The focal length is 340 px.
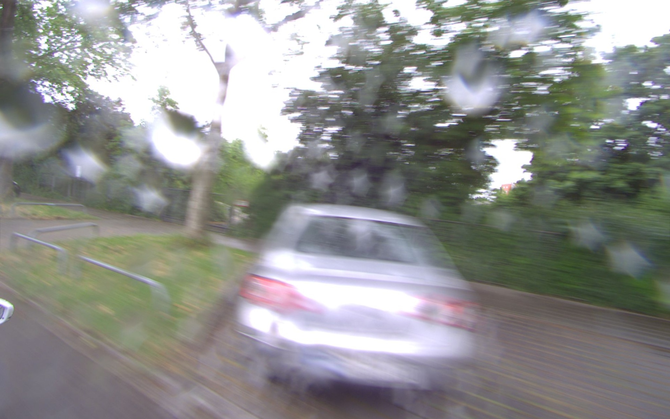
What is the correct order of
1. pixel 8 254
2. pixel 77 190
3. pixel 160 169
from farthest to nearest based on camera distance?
1. pixel 77 190
2. pixel 160 169
3. pixel 8 254

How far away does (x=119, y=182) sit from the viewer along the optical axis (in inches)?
634

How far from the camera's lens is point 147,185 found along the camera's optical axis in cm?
1477

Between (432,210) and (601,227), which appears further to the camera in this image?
(432,210)

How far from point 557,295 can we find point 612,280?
3.17 ft

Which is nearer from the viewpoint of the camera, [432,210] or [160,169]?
[432,210]

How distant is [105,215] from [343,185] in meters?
10.4

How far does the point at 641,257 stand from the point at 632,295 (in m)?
0.70

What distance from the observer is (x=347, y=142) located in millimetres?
9607

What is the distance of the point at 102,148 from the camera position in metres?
19.1

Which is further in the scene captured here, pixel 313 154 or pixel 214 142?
pixel 313 154

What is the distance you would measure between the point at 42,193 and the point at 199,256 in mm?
20534

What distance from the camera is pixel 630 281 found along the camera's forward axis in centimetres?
647

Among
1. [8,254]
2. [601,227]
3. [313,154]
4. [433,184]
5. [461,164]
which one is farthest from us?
[313,154]

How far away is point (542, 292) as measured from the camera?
717 cm

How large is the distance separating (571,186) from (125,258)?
689 inches

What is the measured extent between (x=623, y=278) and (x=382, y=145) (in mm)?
5462

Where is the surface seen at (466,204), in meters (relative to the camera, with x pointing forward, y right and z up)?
(8.23, 3.09, 0.34)

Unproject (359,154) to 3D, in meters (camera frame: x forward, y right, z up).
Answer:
(8.59, 0.58, 1.54)

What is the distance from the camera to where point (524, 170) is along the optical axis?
20837mm

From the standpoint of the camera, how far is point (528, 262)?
7.31 metres

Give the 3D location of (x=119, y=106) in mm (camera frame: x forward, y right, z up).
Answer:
(20718, -13036, 6492)

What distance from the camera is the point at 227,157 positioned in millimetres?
18232
